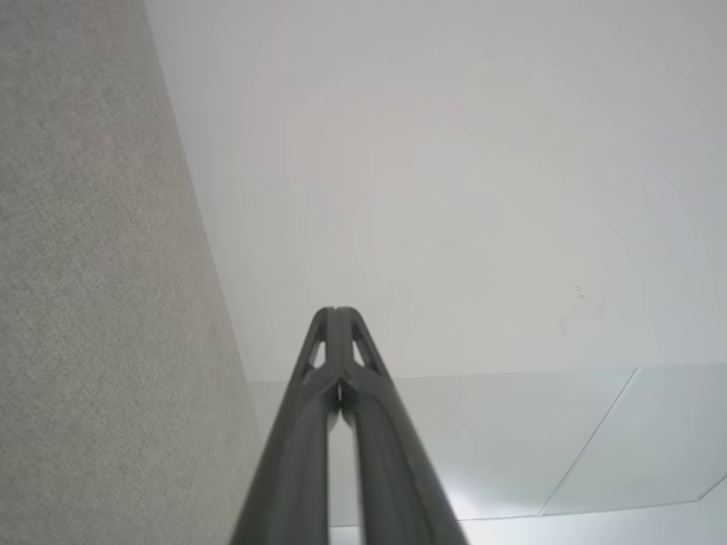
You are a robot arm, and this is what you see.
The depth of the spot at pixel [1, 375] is 14.5cm.
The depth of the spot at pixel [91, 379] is 20.0cm.
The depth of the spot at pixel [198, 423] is 34.7cm.
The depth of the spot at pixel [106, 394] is 21.3cm.
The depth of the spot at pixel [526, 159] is 48.4cm.
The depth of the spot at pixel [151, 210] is 27.1cm.
